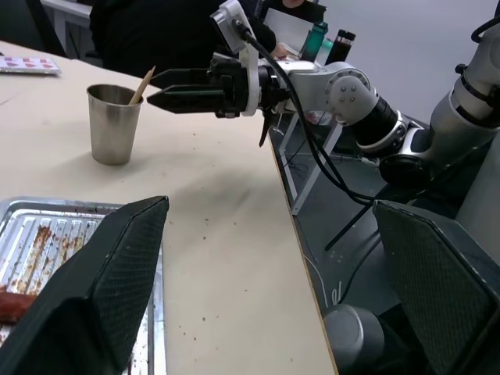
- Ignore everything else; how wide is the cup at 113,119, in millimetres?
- Something like 51 millimetres.
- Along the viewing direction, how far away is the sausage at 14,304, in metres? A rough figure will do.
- Depth: 0.20 metres.
